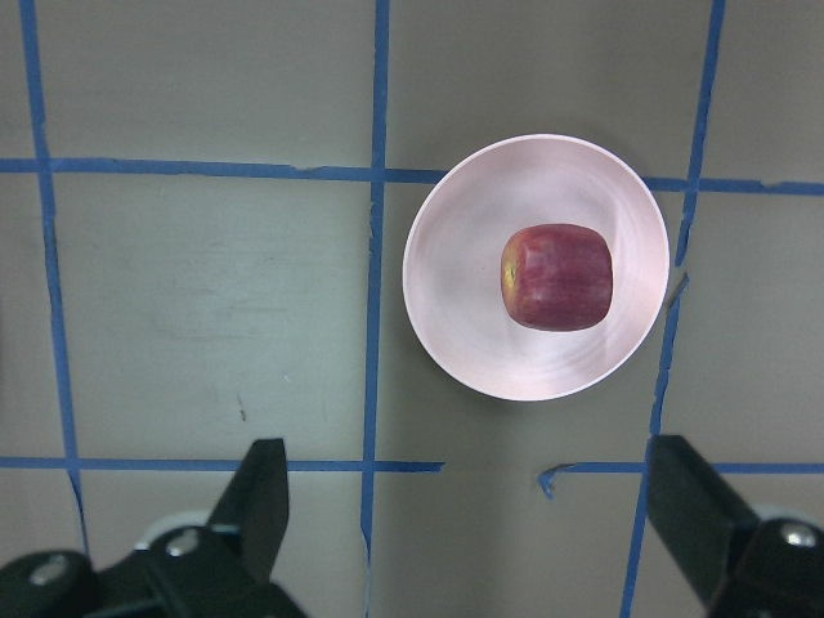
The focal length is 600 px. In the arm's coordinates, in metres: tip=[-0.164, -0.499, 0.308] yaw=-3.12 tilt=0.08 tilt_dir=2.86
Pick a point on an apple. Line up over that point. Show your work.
Apple: at (556, 264)
Spot straight below the gripper: (417, 270)
Offset right in the image ≈ 0.087 m
Offset up in the image ≈ 0.011 m
Image right, in the arm's axes = (cos(yaw), sin(yaw)) = (cos(-3.12), sin(-3.12)) = (-1.000, -0.022)
Image up, in the arm's axes = (-sin(yaw), cos(yaw)) = (0.022, -1.000)
Move = offset right · image right + offset up · image up = 0.087 · (-1.000, -0.022) + 0.011 · (0.022, -1.000) = (-0.087, -0.013) m
New position = tip + move = (-0.164, -0.499) + (-0.087, -0.013) = (-0.251, -0.512) m
Distance to move = √((-0.087)² + (-0.013)²) = 0.088 m
Already lined up (within 0.02 m)? 0.088 ≥ 0.02, so no
